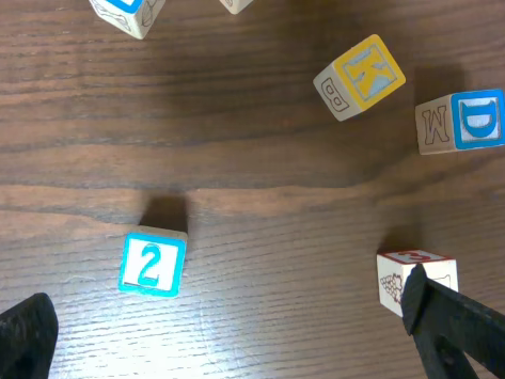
Q1. If the gripper moves 10 cm in the direction it points, is it still short of the white cube near (397, 263), or not?
A1. no

Q2. How far left or right should I steer the arm to line up with the white cube near (397, 263) (cm)? Leave out the unit. Count right as positive.
A2. +9.5

